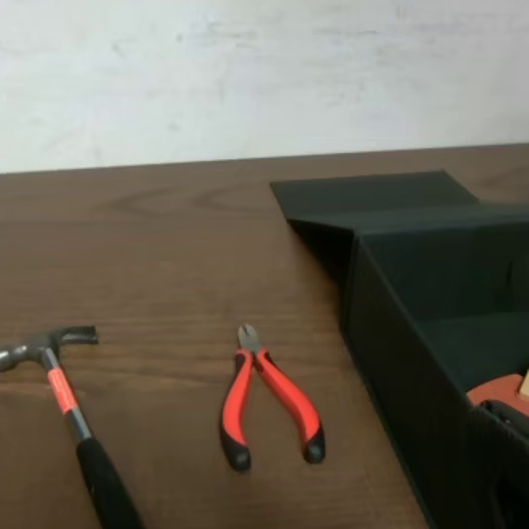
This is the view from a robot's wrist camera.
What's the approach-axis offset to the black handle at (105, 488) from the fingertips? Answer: 10.5 cm
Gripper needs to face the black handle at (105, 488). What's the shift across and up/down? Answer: 5.3 cm left and 14.9 cm down
